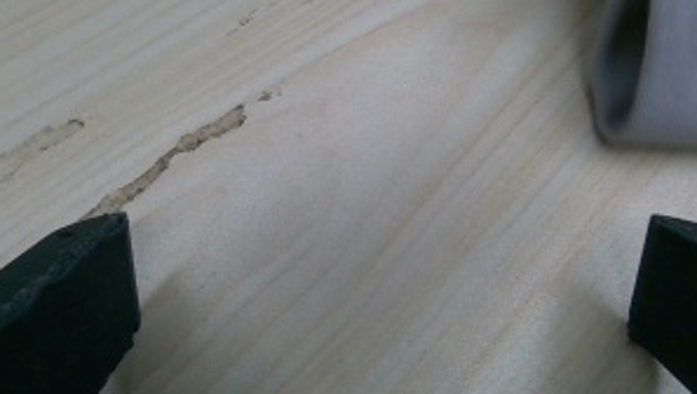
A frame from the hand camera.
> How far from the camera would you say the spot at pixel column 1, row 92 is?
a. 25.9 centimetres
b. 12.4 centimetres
b
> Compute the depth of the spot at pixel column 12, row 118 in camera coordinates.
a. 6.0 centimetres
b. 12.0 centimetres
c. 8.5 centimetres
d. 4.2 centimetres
b
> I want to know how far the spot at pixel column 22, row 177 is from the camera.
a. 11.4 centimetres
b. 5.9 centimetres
a
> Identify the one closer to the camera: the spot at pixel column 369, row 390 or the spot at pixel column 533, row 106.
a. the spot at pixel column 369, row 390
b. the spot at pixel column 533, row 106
a
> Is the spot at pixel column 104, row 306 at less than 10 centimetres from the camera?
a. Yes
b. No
a
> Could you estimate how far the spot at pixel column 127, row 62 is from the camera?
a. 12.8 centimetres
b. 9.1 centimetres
a
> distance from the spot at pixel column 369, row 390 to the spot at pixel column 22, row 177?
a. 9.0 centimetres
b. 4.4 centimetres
a
